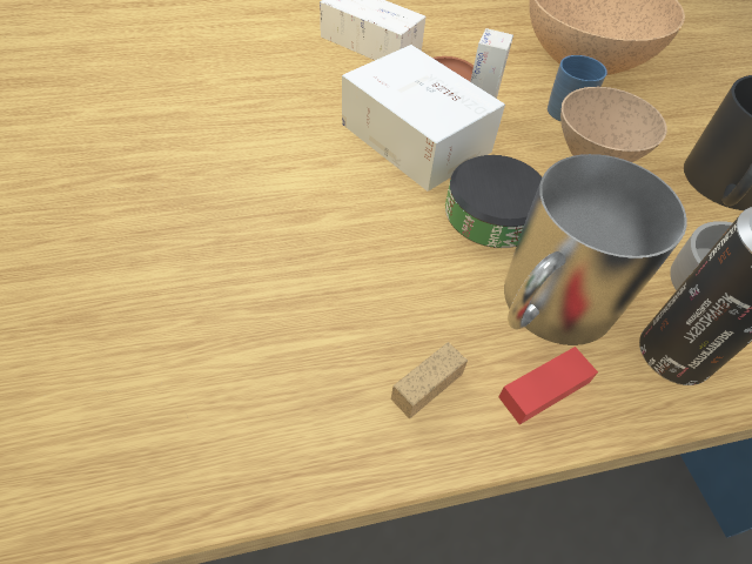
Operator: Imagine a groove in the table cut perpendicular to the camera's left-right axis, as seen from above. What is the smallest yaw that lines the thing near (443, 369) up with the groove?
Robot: 44 deg.
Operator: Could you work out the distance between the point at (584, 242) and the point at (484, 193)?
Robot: 89 mm.
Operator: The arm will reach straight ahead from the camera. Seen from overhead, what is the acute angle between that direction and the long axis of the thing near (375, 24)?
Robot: 60 deg.
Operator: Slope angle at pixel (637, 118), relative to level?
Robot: 65 deg.
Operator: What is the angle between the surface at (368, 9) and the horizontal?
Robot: 0 deg.
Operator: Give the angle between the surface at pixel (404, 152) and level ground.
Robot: 90 deg.
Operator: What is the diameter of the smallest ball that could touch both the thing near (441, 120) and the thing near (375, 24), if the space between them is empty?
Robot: 43 mm.
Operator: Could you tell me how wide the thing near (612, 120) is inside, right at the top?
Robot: 91 mm.
